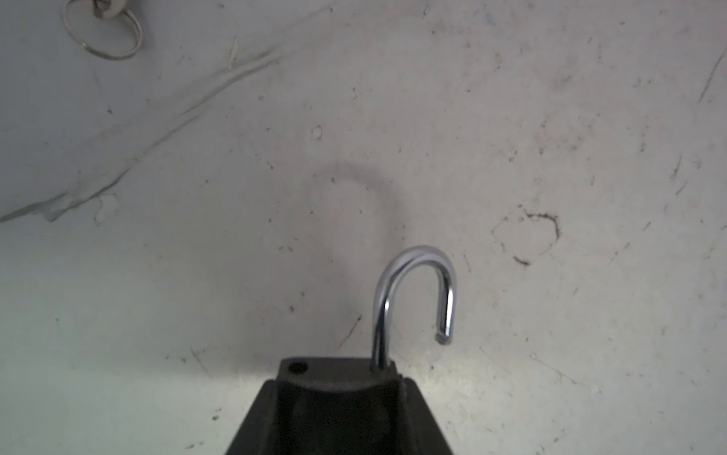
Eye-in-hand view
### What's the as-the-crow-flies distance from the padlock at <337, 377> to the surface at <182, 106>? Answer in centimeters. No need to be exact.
9cm

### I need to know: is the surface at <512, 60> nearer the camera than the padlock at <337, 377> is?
no

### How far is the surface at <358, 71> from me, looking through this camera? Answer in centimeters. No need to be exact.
11cm

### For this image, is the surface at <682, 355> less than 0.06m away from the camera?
no

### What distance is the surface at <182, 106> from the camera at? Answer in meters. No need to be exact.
0.11m

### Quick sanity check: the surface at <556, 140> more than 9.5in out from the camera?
no

